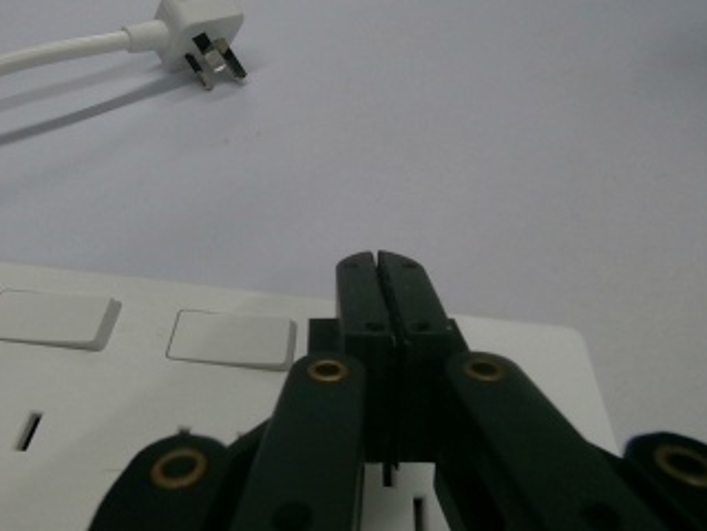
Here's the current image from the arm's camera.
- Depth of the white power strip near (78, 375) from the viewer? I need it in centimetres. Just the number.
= 10.3
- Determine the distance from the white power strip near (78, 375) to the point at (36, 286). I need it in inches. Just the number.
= 1.1
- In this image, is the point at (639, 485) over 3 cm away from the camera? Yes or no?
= Yes.
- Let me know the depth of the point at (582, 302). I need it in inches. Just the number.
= 6.8
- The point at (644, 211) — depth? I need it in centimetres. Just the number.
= 21.0
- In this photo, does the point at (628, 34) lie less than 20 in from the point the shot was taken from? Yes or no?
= Yes.
